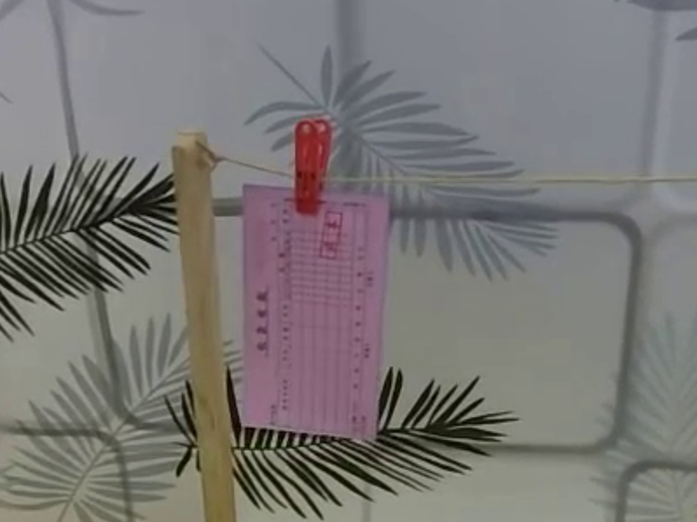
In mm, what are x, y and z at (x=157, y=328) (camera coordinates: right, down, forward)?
(-143, 57, 685)

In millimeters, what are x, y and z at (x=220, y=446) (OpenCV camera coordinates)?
(-78, 126, 545)

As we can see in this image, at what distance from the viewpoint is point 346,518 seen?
0.699 meters

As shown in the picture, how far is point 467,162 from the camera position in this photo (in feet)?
1.994

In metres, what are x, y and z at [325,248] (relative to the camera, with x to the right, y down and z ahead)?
(-0.012, -0.007, 0.512)

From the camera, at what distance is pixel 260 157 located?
24.74 inches

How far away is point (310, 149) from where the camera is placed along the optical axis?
0.500 meters

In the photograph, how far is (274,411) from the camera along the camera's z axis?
0.546 m

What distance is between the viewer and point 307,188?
0.503 m

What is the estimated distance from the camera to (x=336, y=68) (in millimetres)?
606

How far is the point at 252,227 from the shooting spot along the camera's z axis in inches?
20.73

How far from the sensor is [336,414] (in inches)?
21.09
